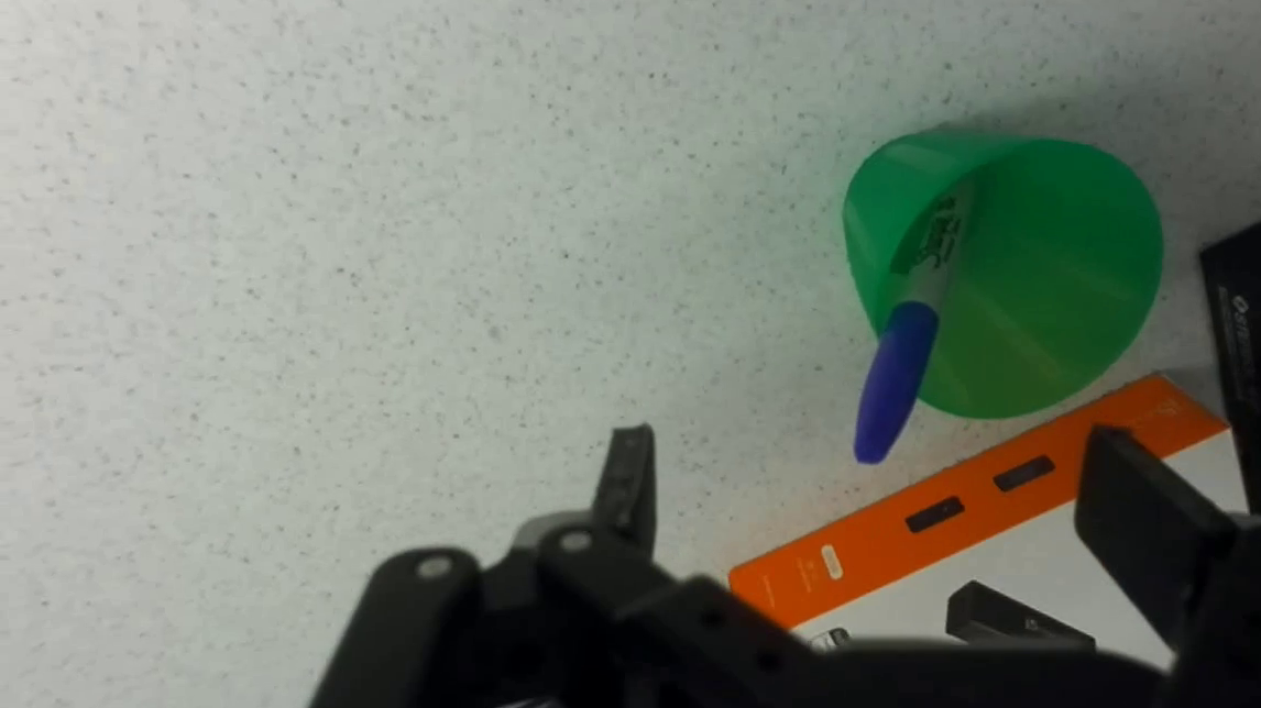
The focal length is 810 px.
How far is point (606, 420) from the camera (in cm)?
30.3
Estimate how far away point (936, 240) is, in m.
0.23
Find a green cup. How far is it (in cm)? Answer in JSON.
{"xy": [1053, 285], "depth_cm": 23.6}
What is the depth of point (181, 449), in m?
0.29
